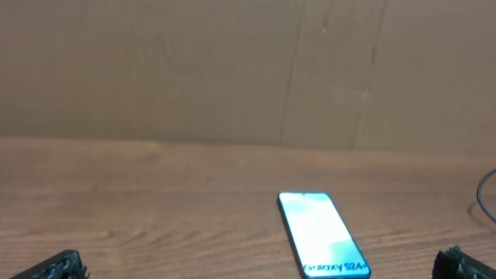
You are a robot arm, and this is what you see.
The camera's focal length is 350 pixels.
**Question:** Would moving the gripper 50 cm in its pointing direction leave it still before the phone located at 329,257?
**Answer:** no

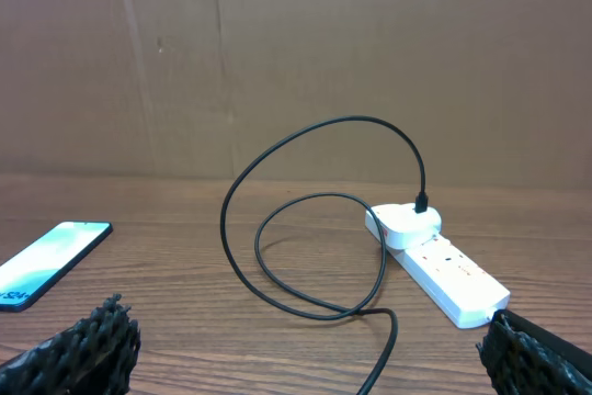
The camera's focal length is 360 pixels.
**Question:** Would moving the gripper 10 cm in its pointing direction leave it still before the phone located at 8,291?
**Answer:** yes

